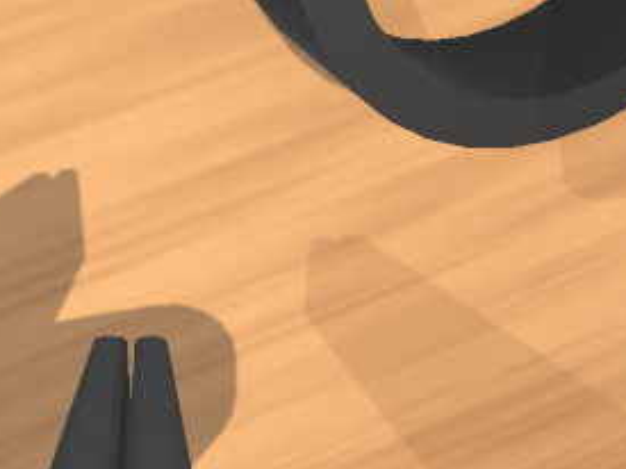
pixel (x=130, y=344) or pixel (x=574, y=235) nearer to camera
pixel (x=130, y=344)

Distance of pixel (x=622, y=338) from the lens (centimeters)?
24.8 cm

i need the depth for pixel (x=579, y=7)
[centimeters]
17.8 cm

Q: distance between pixel (x=176, y=356) and pixel (x=622, y=338) (centimeters)?
11.2 cm

quick q: pixel (x=176, y=356) under 10 cm from the cam?
no

